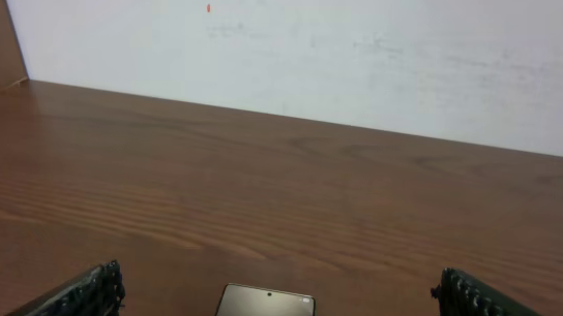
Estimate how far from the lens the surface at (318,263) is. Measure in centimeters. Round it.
32 cm
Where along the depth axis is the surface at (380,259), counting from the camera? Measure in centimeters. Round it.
33 cm
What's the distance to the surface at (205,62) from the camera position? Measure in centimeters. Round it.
59 cm
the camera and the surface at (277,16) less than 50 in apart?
Yes
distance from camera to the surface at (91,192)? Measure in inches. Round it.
15 in
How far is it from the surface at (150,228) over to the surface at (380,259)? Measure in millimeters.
235 mm
